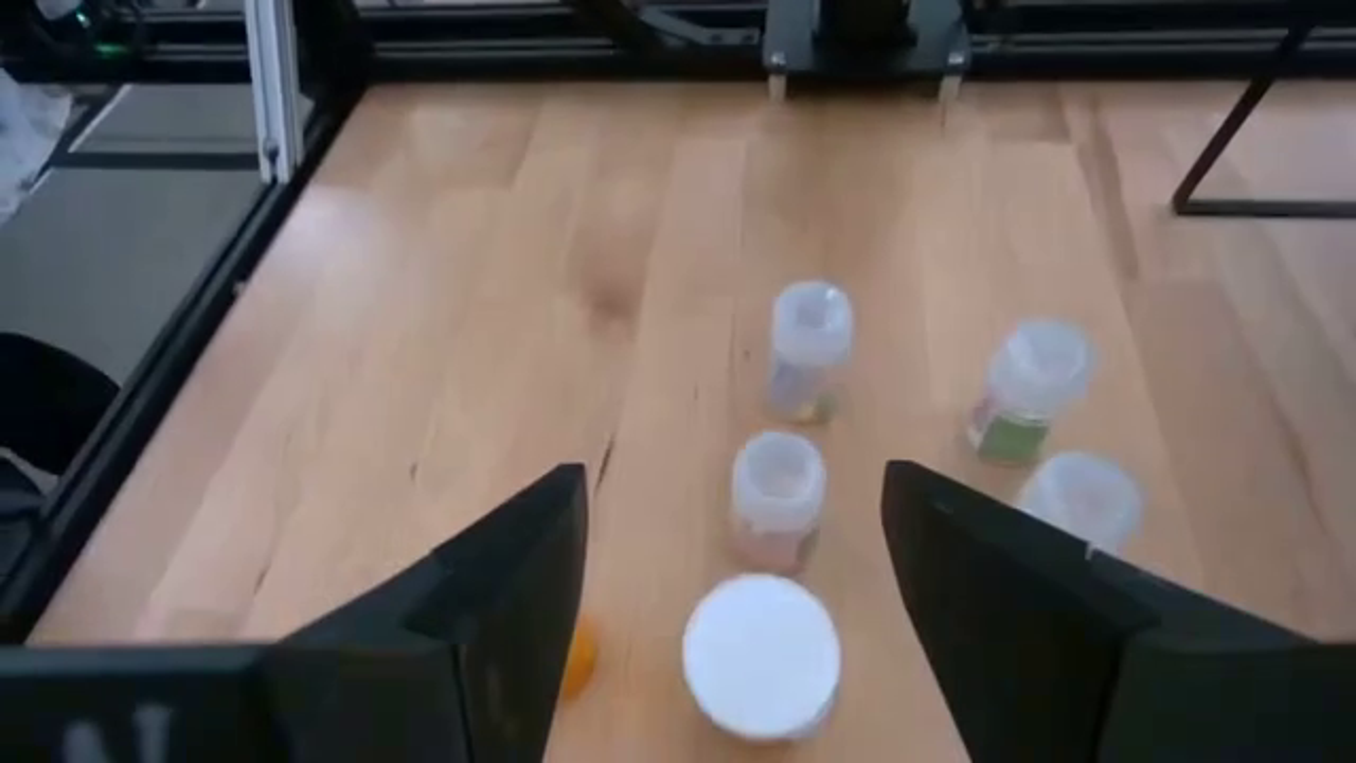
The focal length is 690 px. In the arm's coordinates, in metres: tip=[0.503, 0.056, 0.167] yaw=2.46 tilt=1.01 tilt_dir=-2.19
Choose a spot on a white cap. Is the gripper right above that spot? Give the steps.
White cap: pixel (759, 639)
Spot straight below the gripper: (747, 664)
Error right in the image: about 0.004 m
Error up in the image: about 0.007 m
Image right, in the arm's axes = (cos(yaw), sin(yaw)) = (cos(2.46), sin(2.46)) = (-0.777, 0.630)
Image up, in the arm's axes = (-sin(yaw), cos(yaw)) = (-0.630, -0.777)
Move = error right * image right + error up * image up = 0.004 * (-0.777, 0.630) + 0.007 * (-0.630, -0.777) = (-0.008, -0.003) m
Target = tip + move = (0.503, 0.056) + (-0.008, -0.003) = (0.495, 0.053) m
Distance to move = sqrt((-0.008)^2 + (-0.003)^2) = 0.009 m
Lined up (within 0.02 m)? 0.009 < 0.02, so yes
